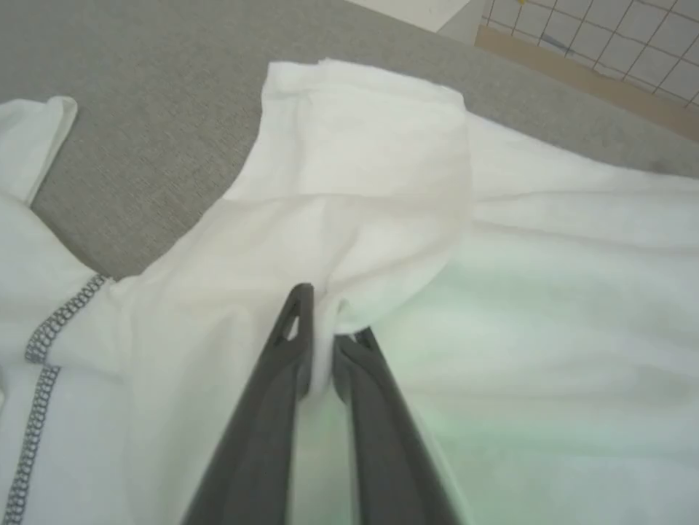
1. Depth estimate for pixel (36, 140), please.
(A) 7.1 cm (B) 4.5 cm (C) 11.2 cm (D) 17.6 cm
(D) 17.6 cm
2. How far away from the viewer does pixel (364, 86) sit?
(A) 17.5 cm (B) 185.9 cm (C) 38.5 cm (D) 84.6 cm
(A) 17.5 cm
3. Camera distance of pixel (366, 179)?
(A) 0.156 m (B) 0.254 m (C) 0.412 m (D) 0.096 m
(A) 0.156 m
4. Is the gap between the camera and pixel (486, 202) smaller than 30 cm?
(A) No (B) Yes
(B) Yes
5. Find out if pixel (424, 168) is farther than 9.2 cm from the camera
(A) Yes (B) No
(A) Yes
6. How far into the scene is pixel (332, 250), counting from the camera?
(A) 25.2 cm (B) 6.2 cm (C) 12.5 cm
(C) 12.5 cm
